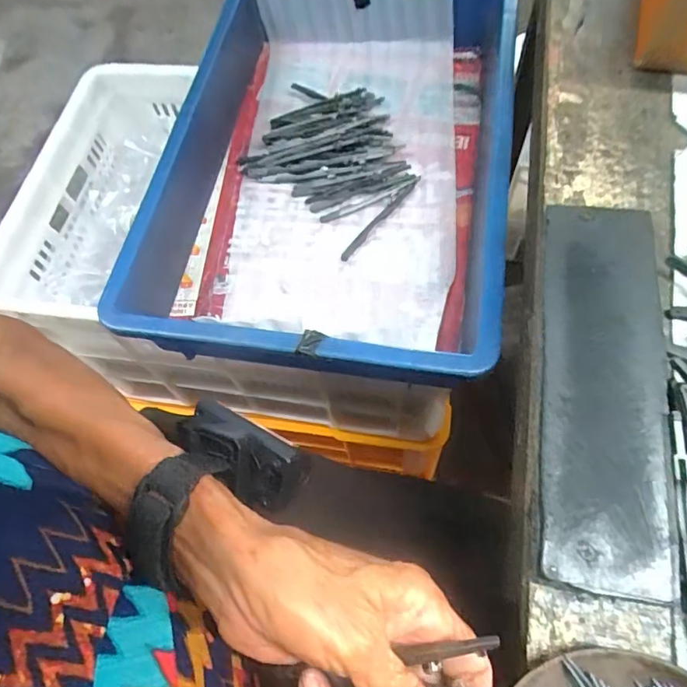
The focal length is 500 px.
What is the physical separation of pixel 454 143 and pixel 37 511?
1.508 ft

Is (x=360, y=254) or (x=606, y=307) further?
(x=360, y=254)

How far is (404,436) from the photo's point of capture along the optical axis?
638mm

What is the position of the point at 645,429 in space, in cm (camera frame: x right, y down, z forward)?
(14.6, 4.2, 25.0)

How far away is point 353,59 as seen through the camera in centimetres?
54.5

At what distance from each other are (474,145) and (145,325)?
1.145ft

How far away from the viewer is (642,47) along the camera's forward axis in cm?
36.8

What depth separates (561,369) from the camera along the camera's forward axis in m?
0.269

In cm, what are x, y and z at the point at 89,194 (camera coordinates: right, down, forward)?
(-30.4, -17.7, 59.0)

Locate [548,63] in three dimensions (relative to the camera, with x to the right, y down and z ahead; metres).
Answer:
(0.150, -0.207, 0.380)

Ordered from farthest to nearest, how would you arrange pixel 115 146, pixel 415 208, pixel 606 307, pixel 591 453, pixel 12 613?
1. pixel 115 146
2. pixel 415 208
3. pixel 606 307
4. pixel 591 453
5. pixel 12 613

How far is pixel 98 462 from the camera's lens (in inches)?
9.32

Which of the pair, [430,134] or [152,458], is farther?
[430,134]

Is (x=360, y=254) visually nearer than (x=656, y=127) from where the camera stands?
No

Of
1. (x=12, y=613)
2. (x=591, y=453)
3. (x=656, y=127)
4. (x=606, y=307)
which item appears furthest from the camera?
(x=656, y=127)

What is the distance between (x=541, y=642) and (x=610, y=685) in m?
0.028

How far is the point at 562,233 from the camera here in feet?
1.010

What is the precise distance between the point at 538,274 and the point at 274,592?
0.234m

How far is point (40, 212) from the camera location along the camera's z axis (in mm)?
542

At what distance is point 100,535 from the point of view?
0.242 meters

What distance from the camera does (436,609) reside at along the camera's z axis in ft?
0.648

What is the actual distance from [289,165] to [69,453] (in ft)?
1.101

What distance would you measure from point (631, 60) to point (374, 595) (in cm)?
40.5
